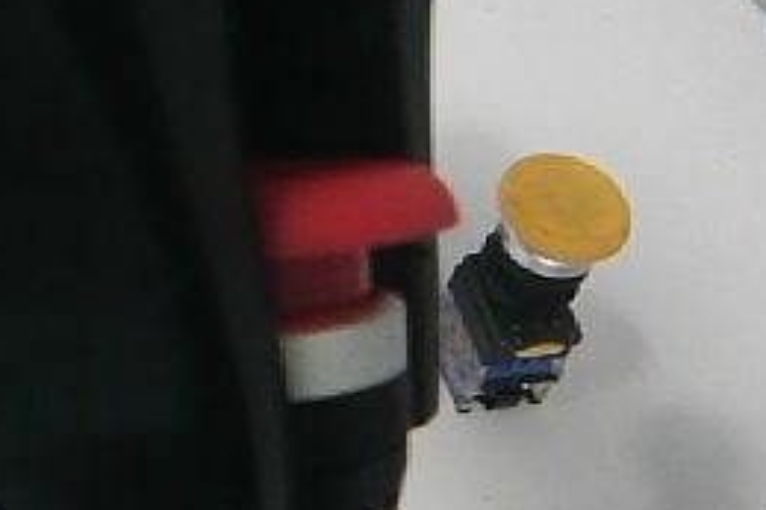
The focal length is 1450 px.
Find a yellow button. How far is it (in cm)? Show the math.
Location: (567, 207)
Opposite edges: (502, 209), (629, 209)
Size in the image = 629 - 502 = 127 px
Actual size ≈ 3.5 cm
Depth = focal length × actual size / size in the image = 1450 × 3.5 / 127 = 40.0 cm
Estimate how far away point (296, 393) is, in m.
0.114
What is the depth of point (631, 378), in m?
0.466
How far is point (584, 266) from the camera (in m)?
0.403
